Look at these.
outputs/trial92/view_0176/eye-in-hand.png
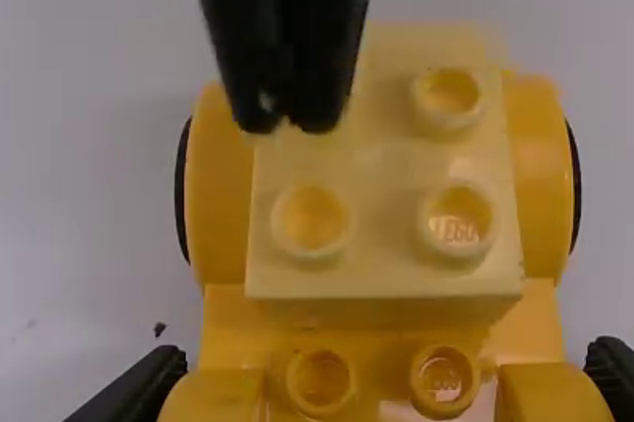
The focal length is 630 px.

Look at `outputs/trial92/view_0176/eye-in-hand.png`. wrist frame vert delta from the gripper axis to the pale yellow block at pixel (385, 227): up: 3.3cm
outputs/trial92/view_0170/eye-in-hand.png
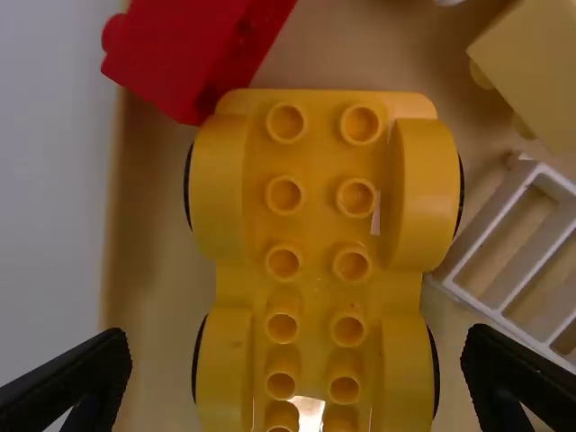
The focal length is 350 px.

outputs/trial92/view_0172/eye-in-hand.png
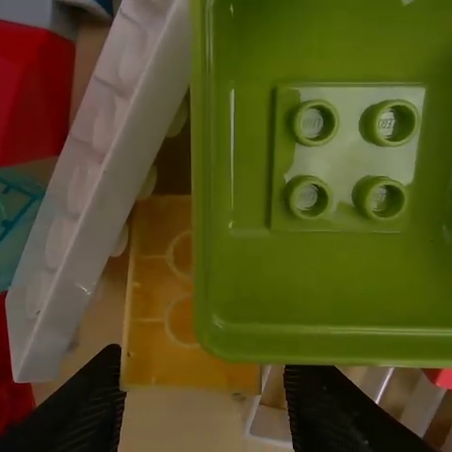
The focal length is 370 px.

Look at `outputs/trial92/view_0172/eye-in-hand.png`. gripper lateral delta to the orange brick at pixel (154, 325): left: 1.2cm
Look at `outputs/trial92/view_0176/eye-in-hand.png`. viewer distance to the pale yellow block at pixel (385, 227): 7.3cm
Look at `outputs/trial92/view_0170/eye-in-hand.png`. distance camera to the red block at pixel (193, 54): 7.0cm
